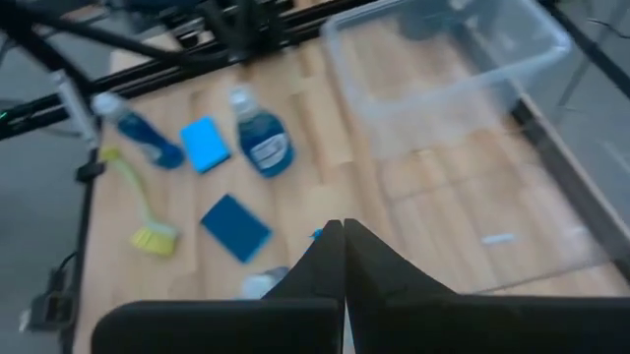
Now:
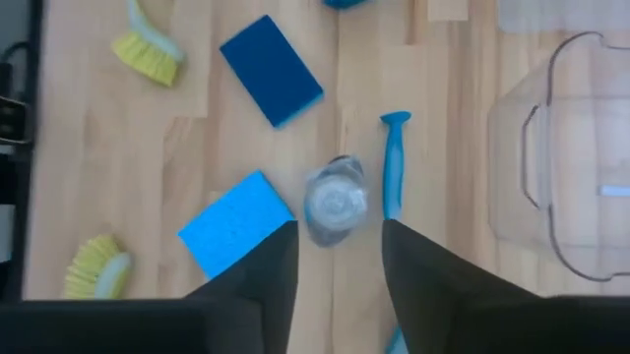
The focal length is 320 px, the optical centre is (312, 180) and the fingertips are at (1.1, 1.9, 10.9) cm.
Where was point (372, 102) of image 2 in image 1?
[305, 228]
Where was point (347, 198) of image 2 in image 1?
[263, 283]
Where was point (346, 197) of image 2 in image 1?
[263, 283]
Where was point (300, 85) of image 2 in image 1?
[255, 230]
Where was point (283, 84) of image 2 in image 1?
[244, 232]
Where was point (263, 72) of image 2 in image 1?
[230, 229]
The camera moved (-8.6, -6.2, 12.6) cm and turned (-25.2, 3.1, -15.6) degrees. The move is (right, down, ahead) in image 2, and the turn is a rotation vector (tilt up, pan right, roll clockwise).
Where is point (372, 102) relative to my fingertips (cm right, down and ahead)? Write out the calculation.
Match in image 1: (305, 228)
Lens distortion: small
Without the rotation = (305, 228) rotated by (25.2, -3.1, 15.6) degrees = (294, 80)
Shift in x = 294 - 372 = -78 px
Pixels from centre = 294 - 312 = -18 px
Depth = (focal length × move right - pixels from centre × move ahead) / shift = (320 × (-8.6) - (-18) × 12.6) / (-78) = (-2752 - (-226.8)) / (-78) = -2525.2 / (-78) = 32.4 cm
Right of the camera = (x - centre x) × depth / focal length = (372 - 312) × 32.4 / 320 = 6.1 cm
Down from the camera = (y - centre y) × depth / focal length = (102 - 180) × 32.4 / 320 = -7.9 cm
From the fingertips = (right, down, depth) - fingertips = (6.1, -7.9, 32.4) - (1.1, 1.9, 10.9) = (5.0, -9.8, 21.5) cm
If I closed now, would that point be between the fingertips? no
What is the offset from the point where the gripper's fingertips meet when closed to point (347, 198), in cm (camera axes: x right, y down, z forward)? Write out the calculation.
Match in image 1: (263, 283)
Lens distortion: small
Without the rotation = (263, 283) rotated by (25.2, -3.1, 15.6) degrees = (240, 122)
Shift in x = 240 - 347 = -107 px
Pixels from centre = 240 - 312 = -72 px
Depth = (focal length × move right - pixels from centre × move ahead) / shift = (320 × (-8.6) - (-72) × 12.6) / (-107) = (-2752 - (-907.2)) / (-107) = -1844.8 / (-107) = 17.2 cm
Right of the camera = (x - centre x) × depth / focal length = (347 - 312) × 17.2 / 320 = 1.9 cm
Down from the camera = (y - centre y) × depth / focal length = (198 - 180) × 17.2 / 320 = 1.0 cm
From the fingertips = (right, down, depth) - fingertips = (1.9, 1.0, 17.2) - (1.1, 1.9, 10.9) = (0.8, -0.9, 6.3) cm
If I closed now, would that point be between the fingertips? no
